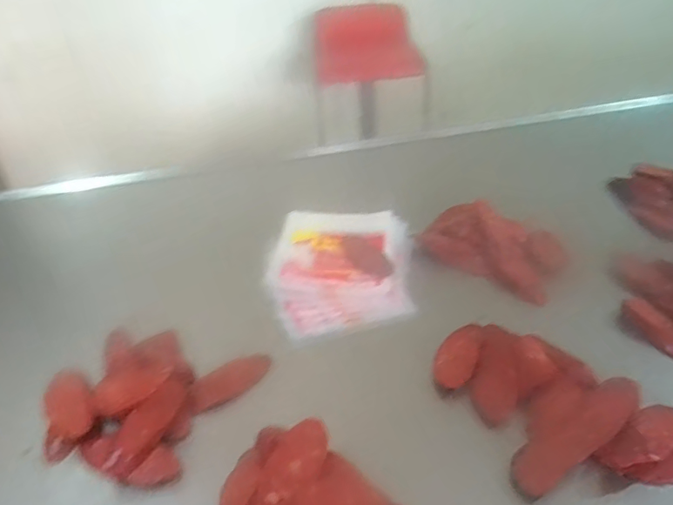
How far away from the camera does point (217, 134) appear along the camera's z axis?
2206mm

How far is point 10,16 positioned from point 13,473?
1.785m

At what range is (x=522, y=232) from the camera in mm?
696

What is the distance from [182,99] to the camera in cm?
210.5

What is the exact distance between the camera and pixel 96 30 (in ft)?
6.096

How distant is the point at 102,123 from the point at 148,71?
0.927 ft

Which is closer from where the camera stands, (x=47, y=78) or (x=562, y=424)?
(x=562, y=424)

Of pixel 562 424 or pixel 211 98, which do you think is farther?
pixel 211 98

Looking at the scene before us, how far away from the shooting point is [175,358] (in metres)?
0.545

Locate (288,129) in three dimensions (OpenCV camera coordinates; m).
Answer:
(-0.202, -0.520, 2.146)

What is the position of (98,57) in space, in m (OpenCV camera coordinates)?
(-0.896, -0.733, 1.914)

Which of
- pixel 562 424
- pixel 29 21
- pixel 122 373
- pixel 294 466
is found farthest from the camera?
pixel 29 21

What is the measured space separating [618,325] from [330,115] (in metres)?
1.487

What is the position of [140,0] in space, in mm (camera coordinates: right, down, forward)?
(-718, -923, 1861)

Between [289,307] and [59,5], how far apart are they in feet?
5.704

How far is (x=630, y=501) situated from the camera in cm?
41.7

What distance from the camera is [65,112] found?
1.958 metres

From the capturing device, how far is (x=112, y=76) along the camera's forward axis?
1965mm

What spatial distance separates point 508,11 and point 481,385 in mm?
1543

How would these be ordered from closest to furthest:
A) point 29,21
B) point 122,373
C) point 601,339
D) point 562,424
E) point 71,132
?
point 562,424, point 122,373, point 601,339, point 29,21, point 71,132

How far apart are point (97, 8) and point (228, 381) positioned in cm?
181.4

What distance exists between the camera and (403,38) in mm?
1668
